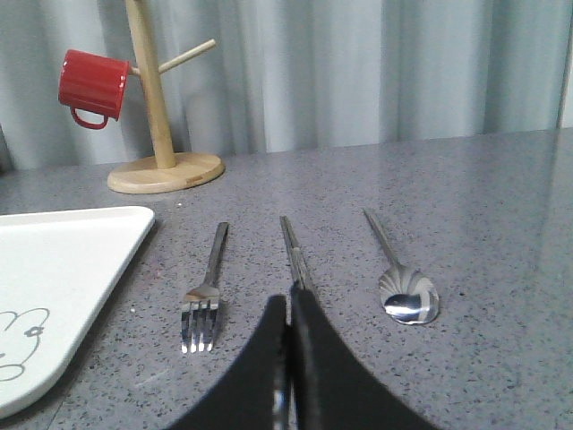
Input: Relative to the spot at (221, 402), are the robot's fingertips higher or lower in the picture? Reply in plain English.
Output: The robot's fingertips are higher in the picture.
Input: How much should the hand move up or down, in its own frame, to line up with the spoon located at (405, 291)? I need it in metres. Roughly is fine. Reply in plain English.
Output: The TCP, moving up or down in the gripper's frame to center on the spoon located at (405, 291), needs to go 0.09 m down.
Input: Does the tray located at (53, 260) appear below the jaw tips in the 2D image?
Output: No.
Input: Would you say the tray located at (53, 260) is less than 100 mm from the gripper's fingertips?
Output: No
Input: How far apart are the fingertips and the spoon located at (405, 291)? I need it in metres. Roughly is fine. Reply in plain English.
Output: The distance from the fingertips to the spoon located at (405, 291) is 0.20 m.
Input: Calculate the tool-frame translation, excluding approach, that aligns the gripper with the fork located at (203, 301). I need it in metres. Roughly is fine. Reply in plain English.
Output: The sideways and vertical offset from the gripper's axis to the fork located at (203, 301) is 0.06 m to the left and 0.09 m down.
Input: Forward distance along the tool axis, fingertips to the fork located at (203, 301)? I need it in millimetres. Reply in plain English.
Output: Ignoring sideways offset, the fork located at (203, 301) is ahead of the fingertips along the gripper's axis by 152 mm.
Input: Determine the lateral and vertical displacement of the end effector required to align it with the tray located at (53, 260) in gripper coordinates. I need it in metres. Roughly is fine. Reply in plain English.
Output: To center the tray located at (53, 260) on the tool axis, the gripper moves 0.20 m to the left and 0.11 m down.
